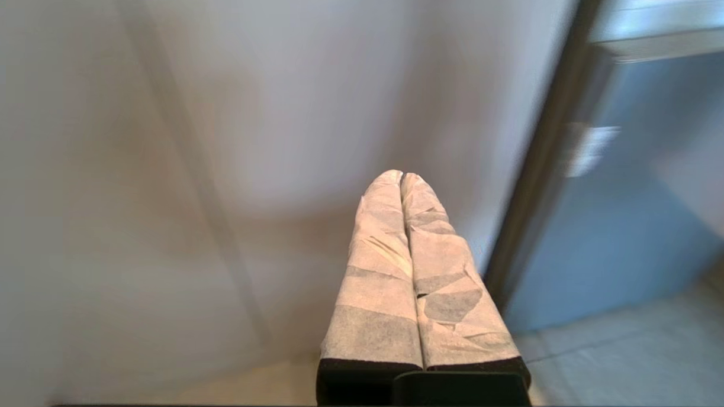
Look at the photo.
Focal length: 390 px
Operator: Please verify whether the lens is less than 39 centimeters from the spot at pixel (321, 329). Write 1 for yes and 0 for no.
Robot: 0
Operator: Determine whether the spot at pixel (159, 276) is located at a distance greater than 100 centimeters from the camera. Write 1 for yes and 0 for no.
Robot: 0
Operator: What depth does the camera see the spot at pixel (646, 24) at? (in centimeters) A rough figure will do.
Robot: 52 centimeters
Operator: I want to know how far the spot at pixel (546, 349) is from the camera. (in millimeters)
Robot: 998 millimeters
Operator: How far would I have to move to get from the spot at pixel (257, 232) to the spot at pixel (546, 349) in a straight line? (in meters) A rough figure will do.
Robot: 0.82 meters
